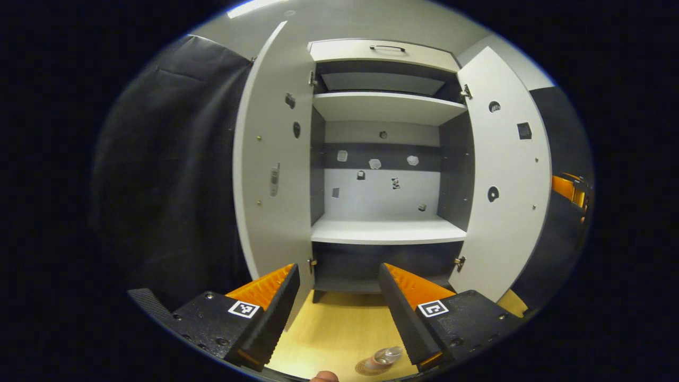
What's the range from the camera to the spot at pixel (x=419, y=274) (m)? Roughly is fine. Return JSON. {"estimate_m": 0.47}
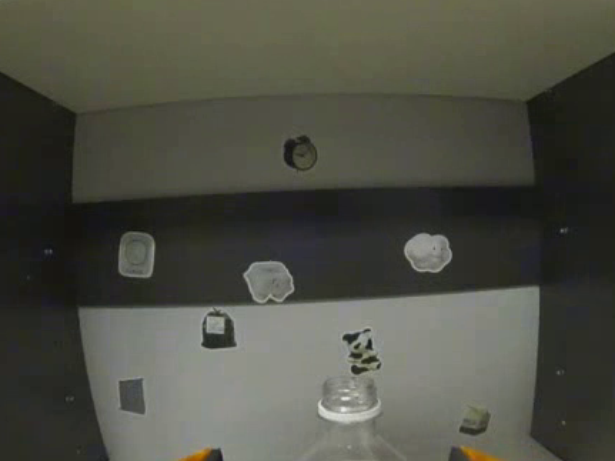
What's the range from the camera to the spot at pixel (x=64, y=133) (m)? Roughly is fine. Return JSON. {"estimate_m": 0.41}
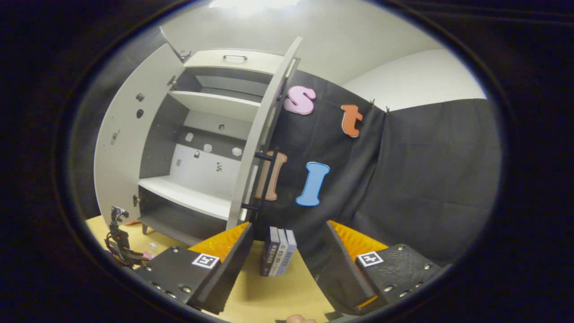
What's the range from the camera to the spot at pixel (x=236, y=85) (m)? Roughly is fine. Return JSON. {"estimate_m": 0.57}
